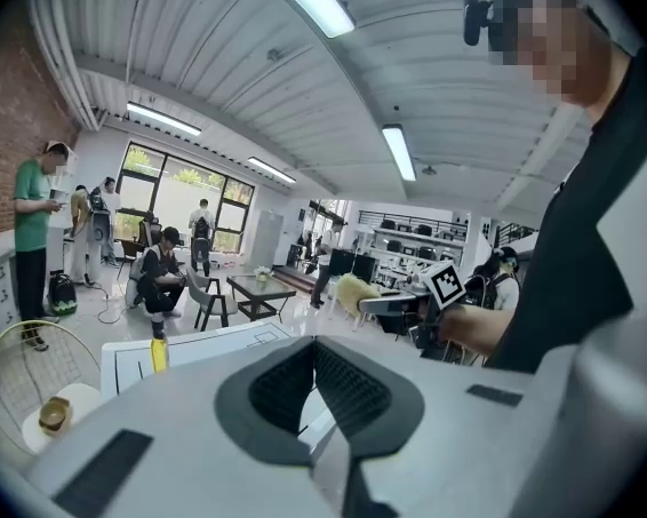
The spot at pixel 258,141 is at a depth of 2.43 m.
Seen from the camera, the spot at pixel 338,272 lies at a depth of 2.99 m.
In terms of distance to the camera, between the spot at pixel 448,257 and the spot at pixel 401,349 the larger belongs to the spot at pixel 448,257.
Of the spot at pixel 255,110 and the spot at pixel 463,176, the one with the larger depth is the spot at pixel 463,176.
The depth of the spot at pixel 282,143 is 2.68 m.
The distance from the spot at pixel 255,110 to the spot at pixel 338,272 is 2.84 m.
